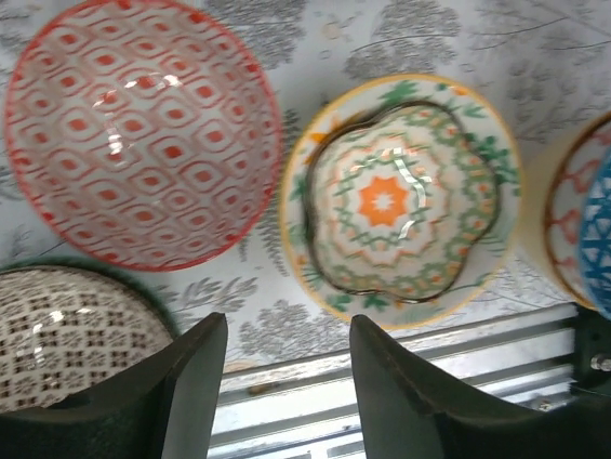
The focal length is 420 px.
the blue-and-white bowl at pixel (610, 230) L-R distance from jaws	0.150m to the right.
the blue-and-white bowl depth value	0.193m.
